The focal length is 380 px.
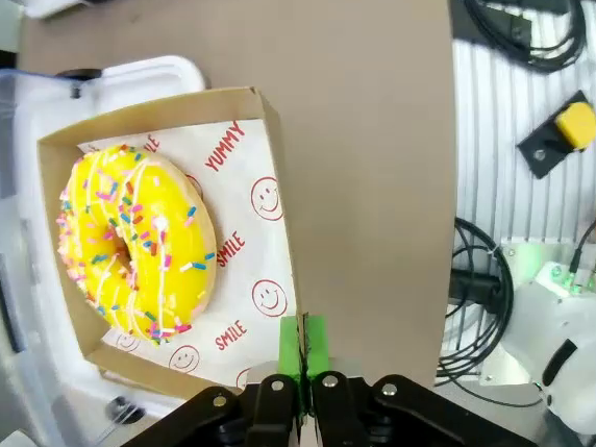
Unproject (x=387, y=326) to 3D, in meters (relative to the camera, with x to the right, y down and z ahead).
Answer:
(0.098, 0.113, 0.395)

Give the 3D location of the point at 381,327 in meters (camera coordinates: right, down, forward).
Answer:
(0.092, 0.114, 0.396)

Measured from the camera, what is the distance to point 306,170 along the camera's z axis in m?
0.379

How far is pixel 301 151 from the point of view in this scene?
37.7 centimetres

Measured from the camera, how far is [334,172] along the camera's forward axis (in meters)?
0.375

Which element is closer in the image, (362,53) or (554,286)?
(362,53)

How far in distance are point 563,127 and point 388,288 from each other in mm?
341

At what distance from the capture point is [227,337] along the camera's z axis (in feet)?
0.608

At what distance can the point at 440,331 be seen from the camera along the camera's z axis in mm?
386

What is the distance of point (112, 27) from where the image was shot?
0.385 metres

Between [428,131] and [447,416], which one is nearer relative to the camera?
[447,416]

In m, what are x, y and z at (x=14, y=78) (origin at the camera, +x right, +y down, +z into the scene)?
(-0.259, -0.133, 0.256)

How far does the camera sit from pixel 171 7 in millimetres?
369

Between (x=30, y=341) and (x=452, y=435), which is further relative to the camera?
(x=30, y=341)

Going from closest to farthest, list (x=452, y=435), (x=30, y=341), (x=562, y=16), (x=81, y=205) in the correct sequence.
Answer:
(x=452, y=435) → (x=81, y=205) → (x=30, y=341) → (x=562, y=16)

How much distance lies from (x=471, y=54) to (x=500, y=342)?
1.384 ft

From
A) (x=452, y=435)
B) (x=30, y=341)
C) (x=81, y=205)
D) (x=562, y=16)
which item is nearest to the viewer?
(x=452, y=435)

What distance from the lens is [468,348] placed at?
490 millimetres

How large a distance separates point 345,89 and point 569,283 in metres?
0.394

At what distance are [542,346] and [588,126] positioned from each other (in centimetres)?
30.7

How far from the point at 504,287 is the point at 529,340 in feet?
0.283

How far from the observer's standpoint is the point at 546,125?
44.2cm

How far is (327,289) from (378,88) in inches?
8.46
